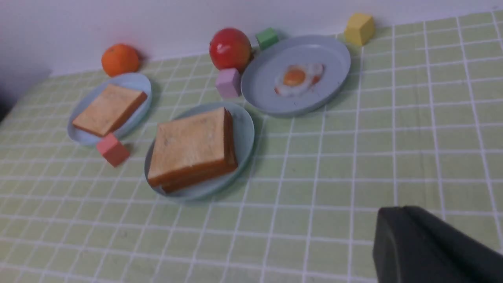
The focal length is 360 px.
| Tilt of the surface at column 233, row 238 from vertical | 90 deg |
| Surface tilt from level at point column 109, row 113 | 0 deg |
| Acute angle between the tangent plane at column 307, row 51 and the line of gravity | 82 deg |
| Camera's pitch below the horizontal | 44 deg |
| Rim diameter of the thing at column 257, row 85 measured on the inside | 180 millimeters |
